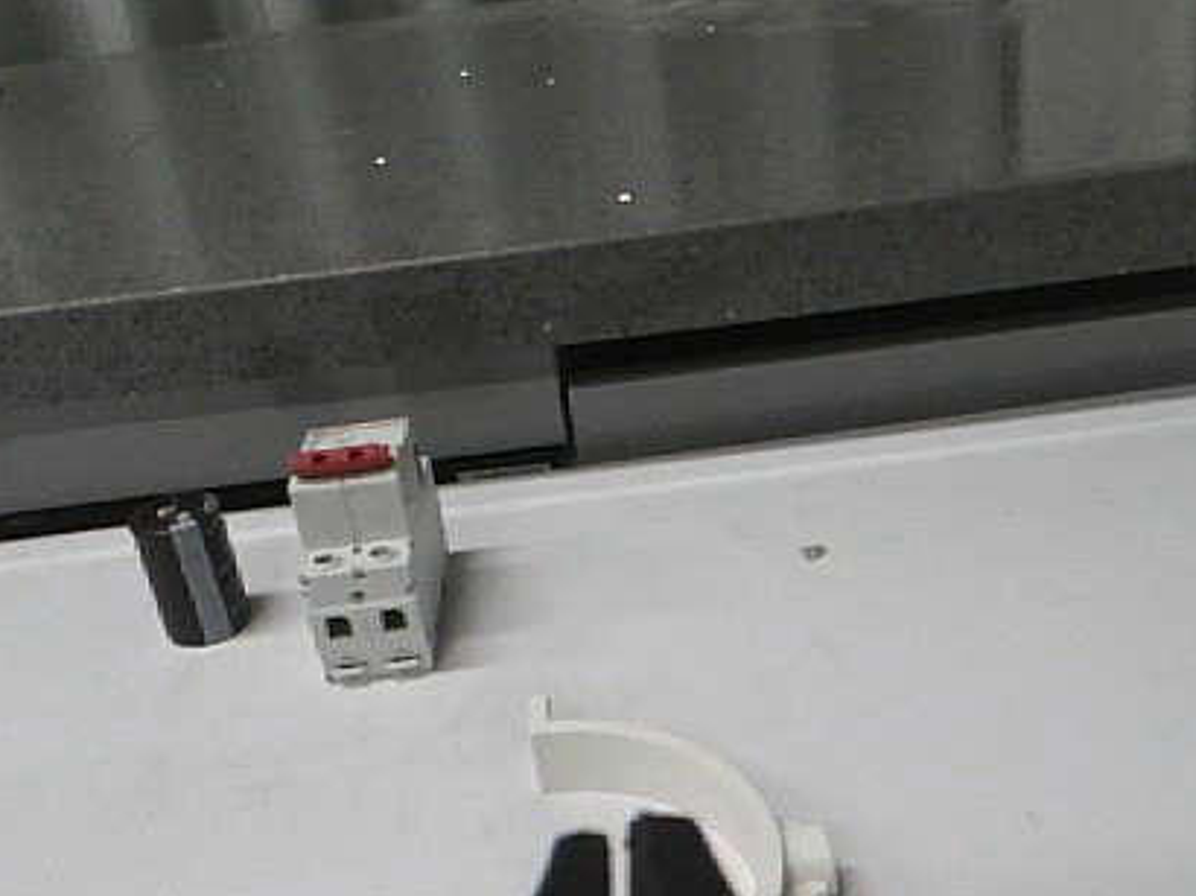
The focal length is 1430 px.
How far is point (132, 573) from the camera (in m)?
0.55
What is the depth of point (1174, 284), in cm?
55.9
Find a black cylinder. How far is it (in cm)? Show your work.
Position in the image: (179, 532)
Endpoints: (169, 497), (214, 644)
Size in the image = √((214 - 169)² + (644 - 497)²) = 154 px
True size ≈ 5.2 cm
Depth = focal length · true size / size in the image = 1430 · 5.2 / 154 = 48.3 cm
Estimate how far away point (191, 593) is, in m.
0.48
